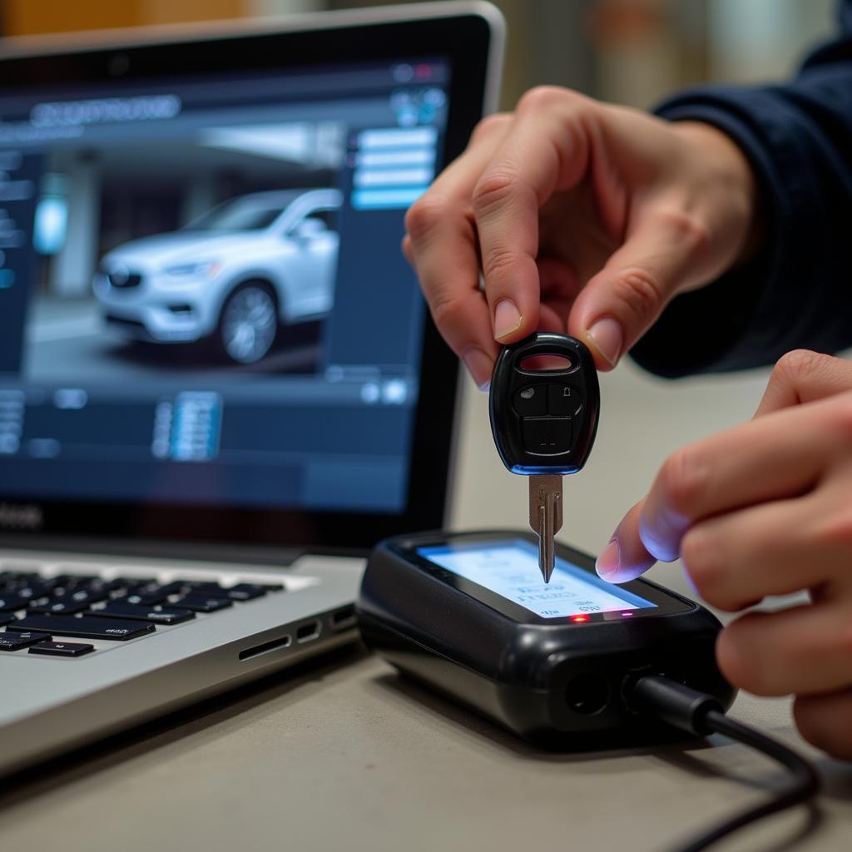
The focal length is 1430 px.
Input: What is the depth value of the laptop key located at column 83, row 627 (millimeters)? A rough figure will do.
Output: 450
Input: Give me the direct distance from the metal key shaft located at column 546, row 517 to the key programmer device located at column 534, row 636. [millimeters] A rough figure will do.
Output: 58
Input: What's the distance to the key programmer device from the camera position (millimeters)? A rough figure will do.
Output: 399
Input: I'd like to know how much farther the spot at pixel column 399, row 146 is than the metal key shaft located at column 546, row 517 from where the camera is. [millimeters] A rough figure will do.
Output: 177
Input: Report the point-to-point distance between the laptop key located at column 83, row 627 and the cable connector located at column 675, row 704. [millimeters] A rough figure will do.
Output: 185
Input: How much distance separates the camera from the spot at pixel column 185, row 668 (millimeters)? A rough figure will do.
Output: 427
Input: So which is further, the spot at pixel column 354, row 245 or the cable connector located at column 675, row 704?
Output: spot at pixel column 354, row 245
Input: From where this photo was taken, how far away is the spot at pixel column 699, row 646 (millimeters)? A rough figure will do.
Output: 411
